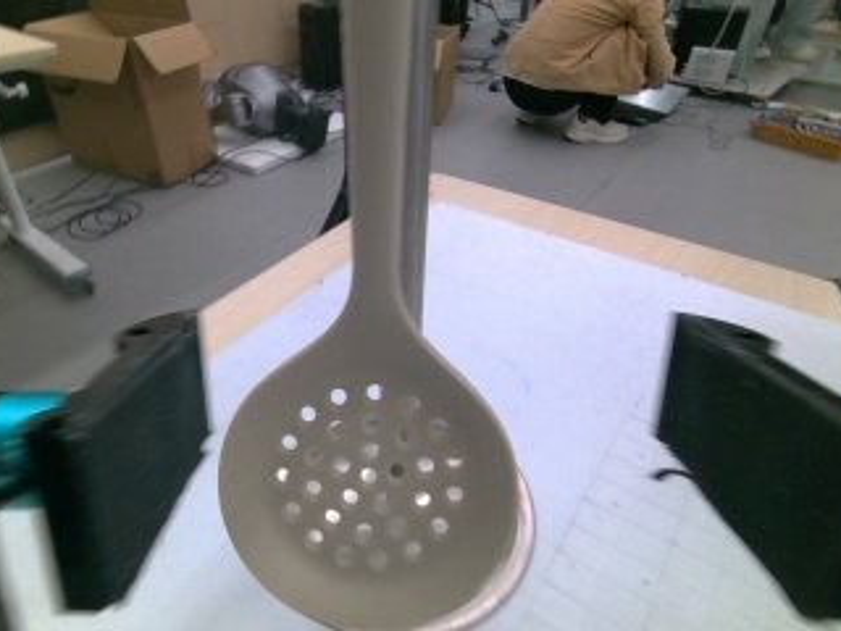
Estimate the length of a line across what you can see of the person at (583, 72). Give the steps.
True size ≈ 68.2 cm
Opposite edges: (503, 72), (671, 72)
Apparent size = 671 − 503 = 168 px
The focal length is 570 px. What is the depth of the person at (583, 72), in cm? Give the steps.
Distance = focal length × true size ÷ apparent size = 570 × 68.2 ÷ 168 = 231.4 cm
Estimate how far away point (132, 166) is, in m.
2.13
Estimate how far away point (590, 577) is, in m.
0.28
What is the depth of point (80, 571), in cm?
7.0
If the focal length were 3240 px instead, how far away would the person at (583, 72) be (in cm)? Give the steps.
Distance = focal length × true size ÷ apparent size = 3240 × 68.2 ÷ 168 = 1315.3 cm
